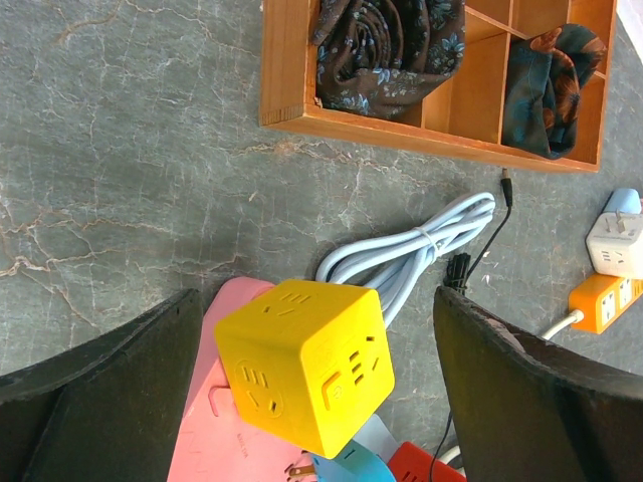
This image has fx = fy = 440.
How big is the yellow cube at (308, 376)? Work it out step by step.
Real size: about 8.7 cm
Opposite edges: (288, 280), (326, 456)
Apparent size = sqrt((326 - 288)^2 + (456 - 280)^2) = 180 px
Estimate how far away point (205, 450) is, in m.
0.211
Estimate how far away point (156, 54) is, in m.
0.219
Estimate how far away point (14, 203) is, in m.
0.191
